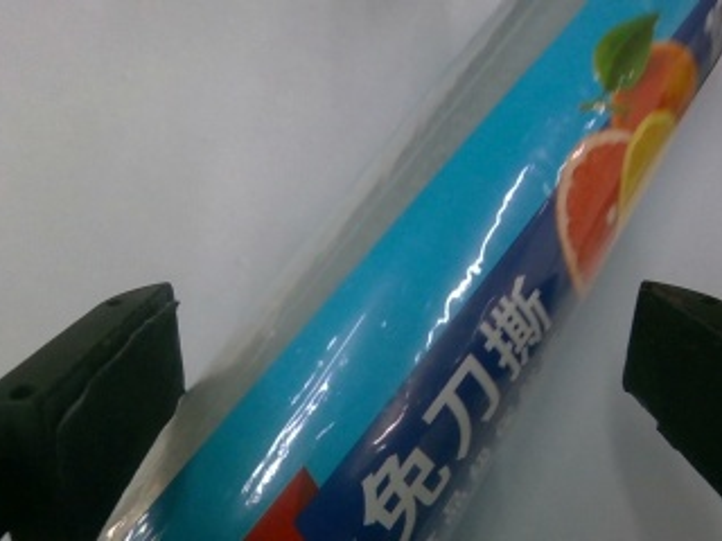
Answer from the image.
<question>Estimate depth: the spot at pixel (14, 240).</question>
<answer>Approx. 15.9 centimetres.</answer>
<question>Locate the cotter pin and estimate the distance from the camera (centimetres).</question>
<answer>Not found.</answer>
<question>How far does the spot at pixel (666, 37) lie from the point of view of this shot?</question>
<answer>Approx. 11.0 centimetres.</answer>
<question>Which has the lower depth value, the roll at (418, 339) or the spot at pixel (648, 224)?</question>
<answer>The roll at (418, 339).</answer>
